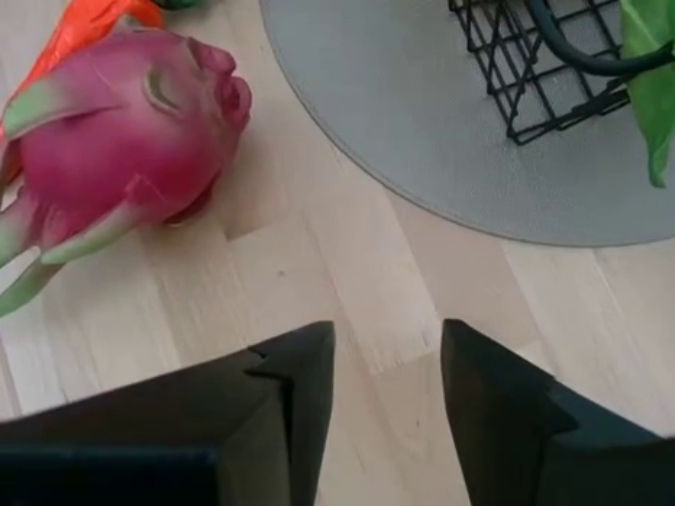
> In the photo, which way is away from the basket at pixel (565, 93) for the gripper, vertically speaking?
down
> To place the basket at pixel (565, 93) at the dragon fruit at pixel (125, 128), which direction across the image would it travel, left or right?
left
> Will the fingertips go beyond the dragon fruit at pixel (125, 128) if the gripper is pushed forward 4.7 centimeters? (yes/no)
no
